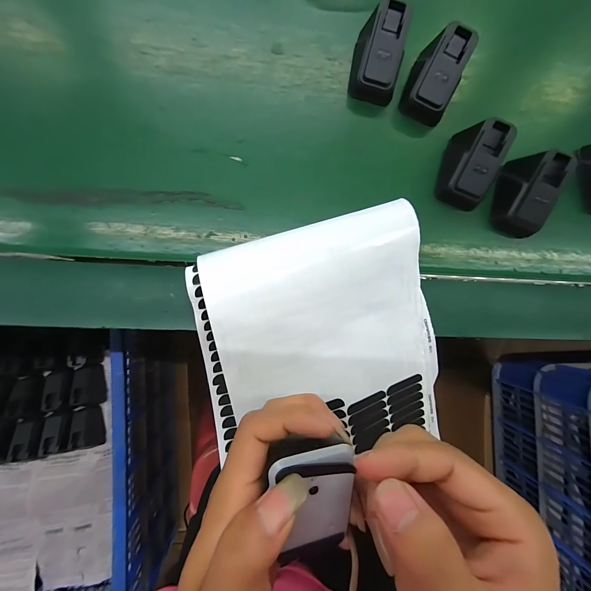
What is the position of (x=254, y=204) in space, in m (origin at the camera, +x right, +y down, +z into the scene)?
(-0.036, -0.080, 0.249)

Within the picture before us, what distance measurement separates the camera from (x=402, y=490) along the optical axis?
0.401ft

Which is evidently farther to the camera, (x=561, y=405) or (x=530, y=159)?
(x=561, y=405)

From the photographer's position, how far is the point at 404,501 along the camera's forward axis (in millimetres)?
120

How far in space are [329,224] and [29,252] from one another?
241mm

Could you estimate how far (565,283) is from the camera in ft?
0.913

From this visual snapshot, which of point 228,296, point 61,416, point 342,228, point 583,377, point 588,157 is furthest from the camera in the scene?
point 61,416

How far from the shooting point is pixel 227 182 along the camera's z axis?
24.4 cm

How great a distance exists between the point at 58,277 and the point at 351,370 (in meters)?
0.243

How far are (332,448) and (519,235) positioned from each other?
27.1 cm

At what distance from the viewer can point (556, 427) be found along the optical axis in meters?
0.480

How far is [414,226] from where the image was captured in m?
0.219

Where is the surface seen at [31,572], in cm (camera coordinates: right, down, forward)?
(-43.4, 45.5, 46.8)

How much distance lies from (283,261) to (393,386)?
0.143 metres

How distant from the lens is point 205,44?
9.98 inches

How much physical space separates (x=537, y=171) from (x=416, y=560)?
0.293 m

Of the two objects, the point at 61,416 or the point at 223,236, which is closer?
the point at 223,236

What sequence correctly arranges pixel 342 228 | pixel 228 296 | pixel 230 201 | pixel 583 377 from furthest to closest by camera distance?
pixel 583 377 > pixel 230 201 > pixel 342 228 > pixel 228 296

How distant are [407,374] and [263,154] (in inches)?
9.05

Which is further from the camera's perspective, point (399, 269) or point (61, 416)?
point (61, 416)

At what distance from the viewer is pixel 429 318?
247mm

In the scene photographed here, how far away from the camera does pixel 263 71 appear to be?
25.9cm

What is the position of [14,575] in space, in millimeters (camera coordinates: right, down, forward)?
(-465, 463, 471)
